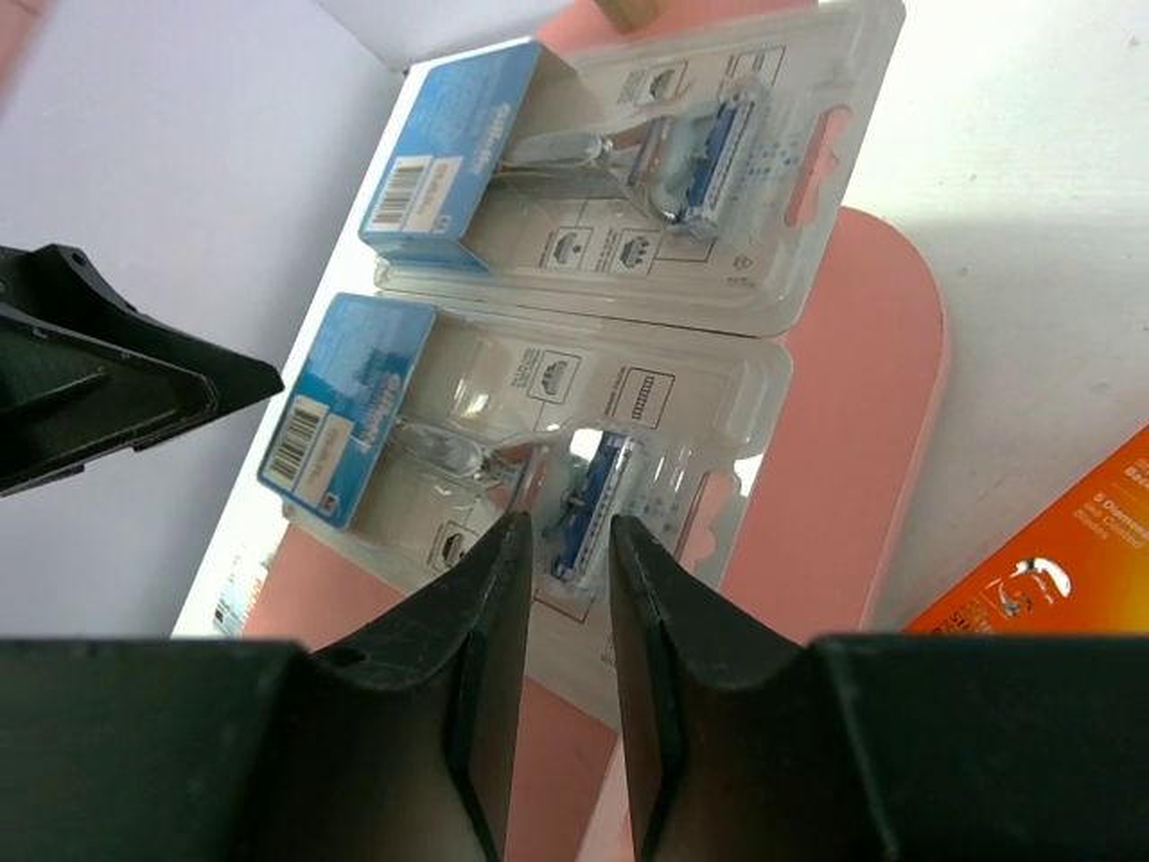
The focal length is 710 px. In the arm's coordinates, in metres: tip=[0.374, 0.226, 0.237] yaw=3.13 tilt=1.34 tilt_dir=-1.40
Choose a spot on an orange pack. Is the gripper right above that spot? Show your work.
Orange pack: pixel (1070, 573)
Spot straight below the gripper: (877, 635)
Gap right in the picture ≈ 0.080 m
Gap up in the picture ≈ 0.014 m
Picture right, in the arm's axes = (cos(yaw), sin(yaw)) = (cos(3.13), sin(3.13)) = (-1.000, 0.012)
Picture up, in the arm's axes = (-sin(yaw), cos(yaw)) = (-0.012, -1.000)
Move = gap right × picture right + gap up × picture up = 0.080 × (-1.000, 0.012) + 0.014 × (-0.012, -1.000) = (-0.080, -0.013) m
Target = tip + move = (0.374, 0.226) + (-0.080, -0.013) = (0.294, 0.213) m
Length of the move = √((-0.080)² + (-0.013)²) = 0.081 m
Lined up (within 0.02 m)? 0.081 ≥ 0.02, so no
